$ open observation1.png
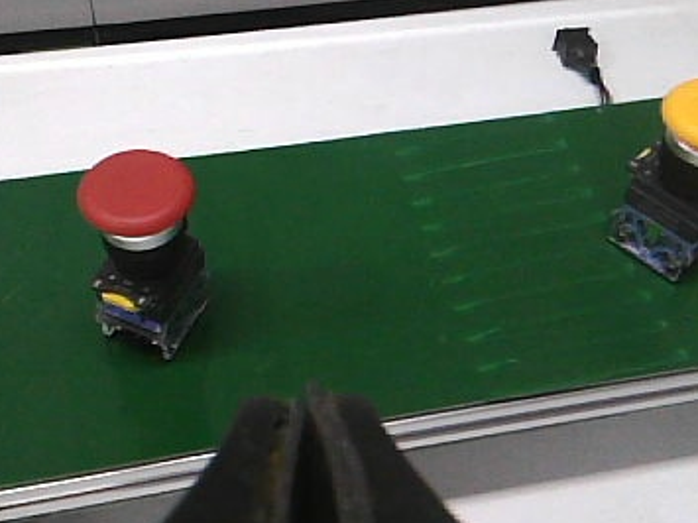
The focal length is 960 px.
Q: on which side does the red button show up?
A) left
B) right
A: A
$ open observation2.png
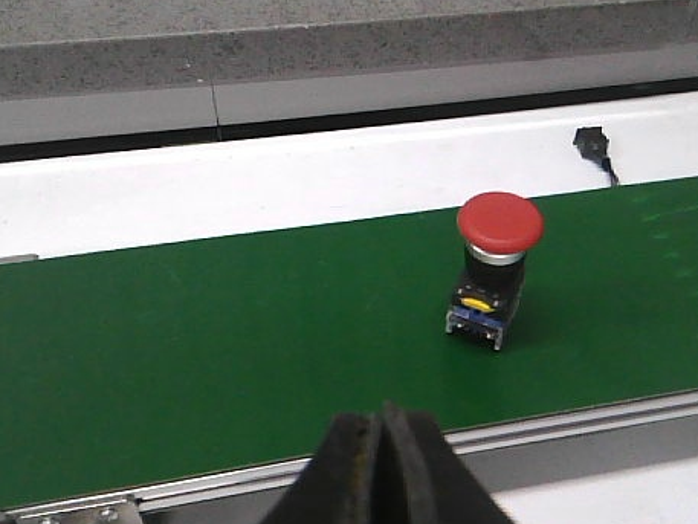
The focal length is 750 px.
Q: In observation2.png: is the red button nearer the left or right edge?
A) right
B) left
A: A
